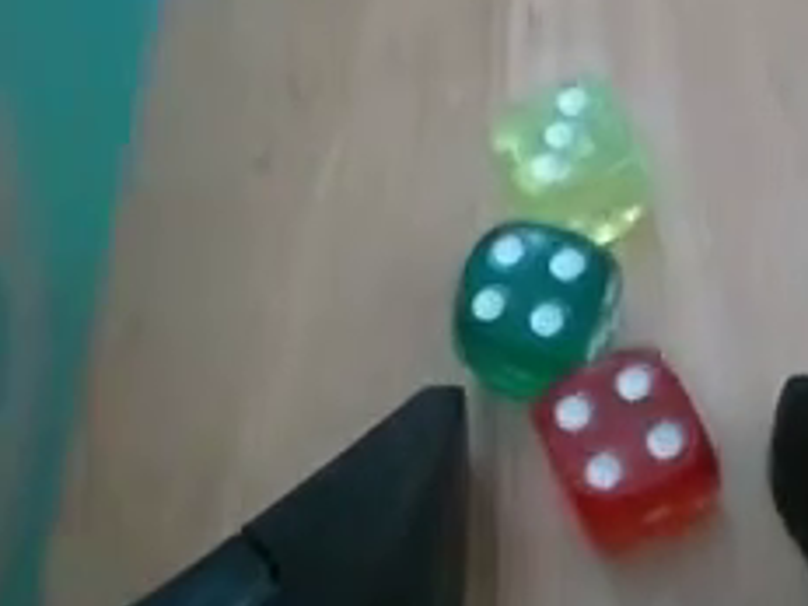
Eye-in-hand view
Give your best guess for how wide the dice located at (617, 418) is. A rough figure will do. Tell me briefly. Just about 13 mm.
